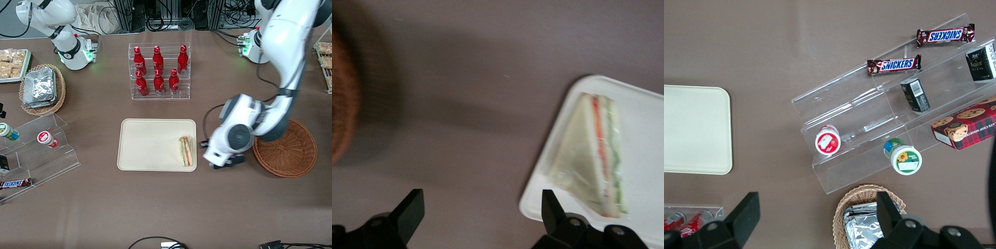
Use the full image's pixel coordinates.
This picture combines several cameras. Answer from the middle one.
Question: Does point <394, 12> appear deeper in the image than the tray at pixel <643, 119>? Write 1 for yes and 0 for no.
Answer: 0

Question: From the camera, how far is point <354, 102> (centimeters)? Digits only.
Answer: 25.3

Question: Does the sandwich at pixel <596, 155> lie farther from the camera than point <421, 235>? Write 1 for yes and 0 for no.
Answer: 0

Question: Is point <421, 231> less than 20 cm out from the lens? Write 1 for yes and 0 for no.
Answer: 0

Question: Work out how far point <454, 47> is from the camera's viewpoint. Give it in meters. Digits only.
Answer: 0.258

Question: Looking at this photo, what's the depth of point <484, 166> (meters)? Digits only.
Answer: 0.335

